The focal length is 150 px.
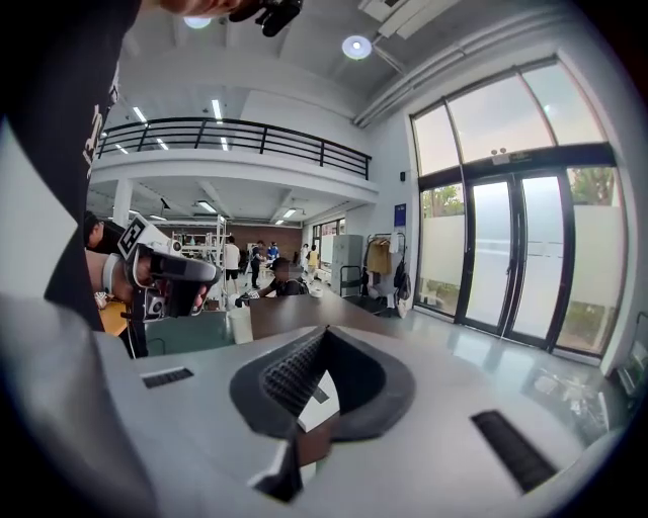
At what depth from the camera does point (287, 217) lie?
17.596 ft

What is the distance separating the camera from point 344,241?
13.450 feet

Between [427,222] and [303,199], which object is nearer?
[427,222]

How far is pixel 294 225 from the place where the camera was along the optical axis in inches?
236.39

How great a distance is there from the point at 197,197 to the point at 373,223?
210.76 inches

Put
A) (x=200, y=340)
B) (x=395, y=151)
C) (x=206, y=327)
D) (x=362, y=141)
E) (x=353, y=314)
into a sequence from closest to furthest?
1. (x=353, y=314)
2. (x=200, y=340)
3. (x=206, y=327)
4. (x=395, y=151)
5. (x=362, y=141)

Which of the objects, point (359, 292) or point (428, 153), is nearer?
point (428, 153)

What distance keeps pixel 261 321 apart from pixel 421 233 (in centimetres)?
317.4

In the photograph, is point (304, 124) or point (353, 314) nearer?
point (353, 314)

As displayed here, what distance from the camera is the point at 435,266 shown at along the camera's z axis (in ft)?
8.358

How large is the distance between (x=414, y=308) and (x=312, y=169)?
139.64 inches

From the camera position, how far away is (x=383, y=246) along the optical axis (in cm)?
317.4

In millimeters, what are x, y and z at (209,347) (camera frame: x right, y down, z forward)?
(-1496, 1232, 1494)

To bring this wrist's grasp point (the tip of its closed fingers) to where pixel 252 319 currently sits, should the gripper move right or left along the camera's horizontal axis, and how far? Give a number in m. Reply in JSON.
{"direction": "left", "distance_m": 0.454}

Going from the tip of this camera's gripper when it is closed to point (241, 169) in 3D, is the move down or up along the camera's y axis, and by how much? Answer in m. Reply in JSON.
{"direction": "up", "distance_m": 1.545}

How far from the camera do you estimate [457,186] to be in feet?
6.945

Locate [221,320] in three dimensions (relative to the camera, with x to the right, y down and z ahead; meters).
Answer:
(-1.805, 1.184, 2.222)

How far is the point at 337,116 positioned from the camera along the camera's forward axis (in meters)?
3.399

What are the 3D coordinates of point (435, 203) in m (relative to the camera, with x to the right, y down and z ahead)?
(2.161, -0.944, 2.536)

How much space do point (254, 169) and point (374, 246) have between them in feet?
9.199

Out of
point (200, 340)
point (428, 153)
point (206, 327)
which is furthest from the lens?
point (428, 153)

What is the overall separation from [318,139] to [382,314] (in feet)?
13.266

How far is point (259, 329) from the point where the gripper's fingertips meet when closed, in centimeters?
84.4

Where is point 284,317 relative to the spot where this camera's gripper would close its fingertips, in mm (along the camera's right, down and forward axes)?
(-267, 379, 842)

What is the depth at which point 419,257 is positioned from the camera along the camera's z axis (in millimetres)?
2836

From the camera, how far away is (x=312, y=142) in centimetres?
309.4

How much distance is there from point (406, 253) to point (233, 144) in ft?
13.360
